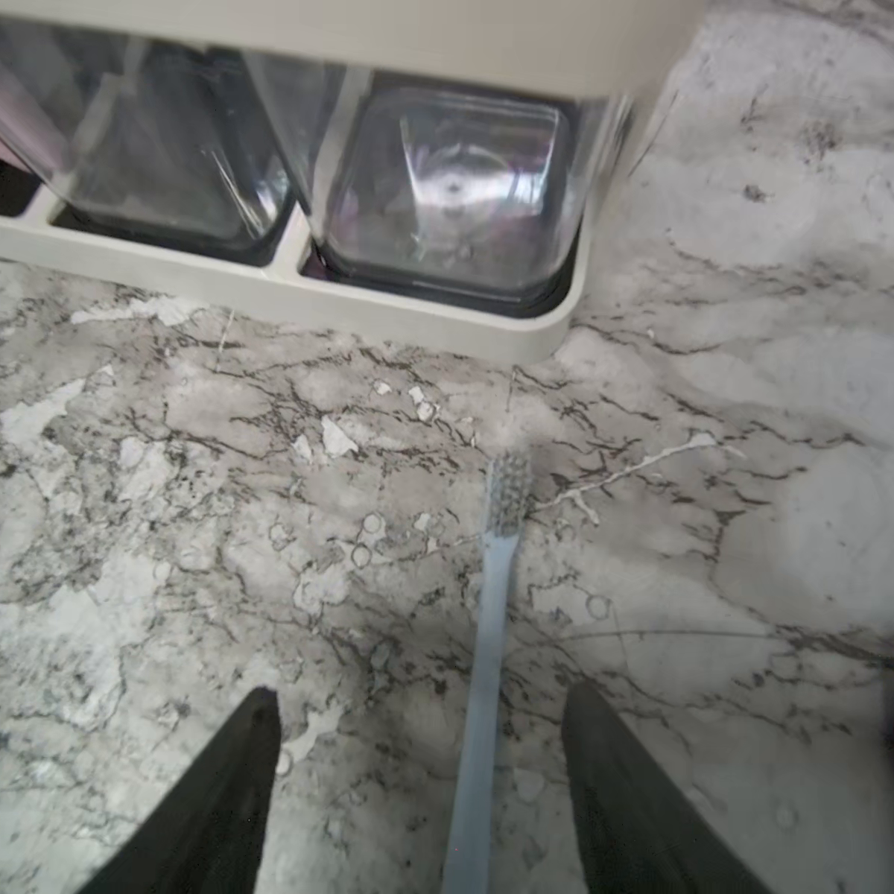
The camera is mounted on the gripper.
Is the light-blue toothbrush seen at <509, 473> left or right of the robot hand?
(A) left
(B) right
B
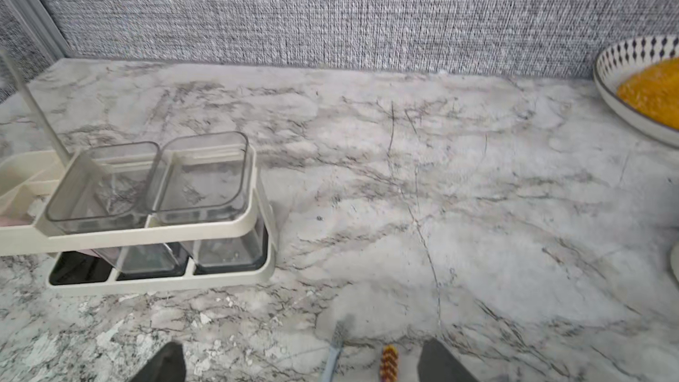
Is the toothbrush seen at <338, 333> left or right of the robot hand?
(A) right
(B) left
A
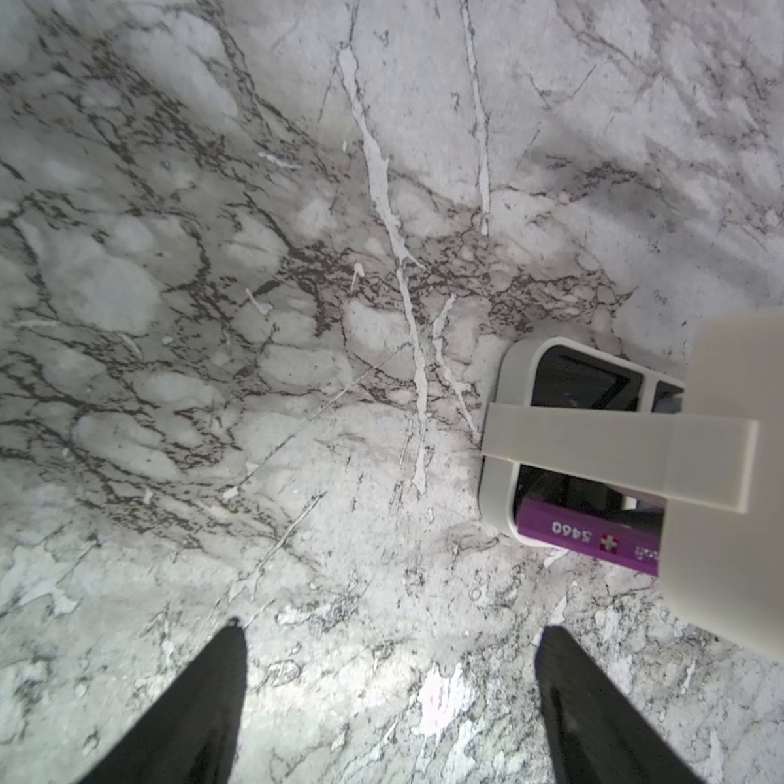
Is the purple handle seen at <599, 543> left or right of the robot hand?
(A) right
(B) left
A
